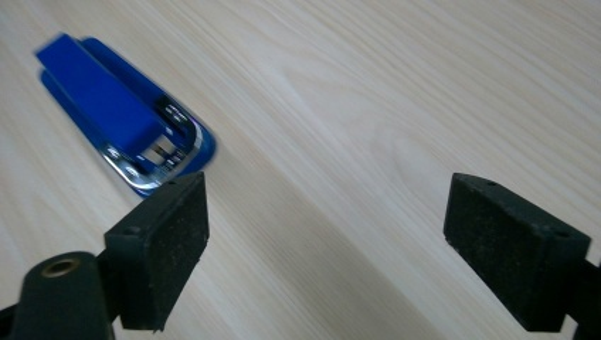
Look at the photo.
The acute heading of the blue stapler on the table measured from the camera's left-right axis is 41 deg.
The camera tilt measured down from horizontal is 71 deg.
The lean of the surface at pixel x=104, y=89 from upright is 86 deg.
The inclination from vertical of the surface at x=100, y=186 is 90 deg.
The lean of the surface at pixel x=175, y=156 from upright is 64 deg.
